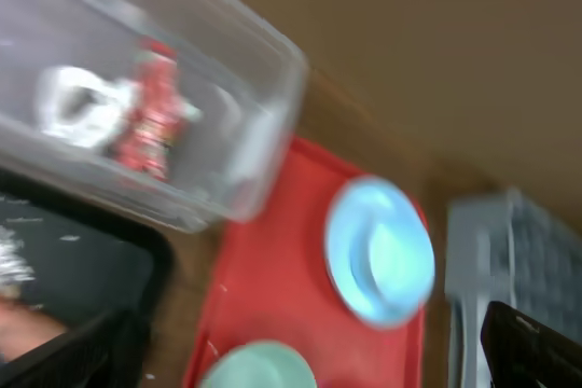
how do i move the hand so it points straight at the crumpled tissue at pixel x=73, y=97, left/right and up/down 19.8 cm left and 1.9 cm up
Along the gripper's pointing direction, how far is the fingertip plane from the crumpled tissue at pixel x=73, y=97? 21.8 cm
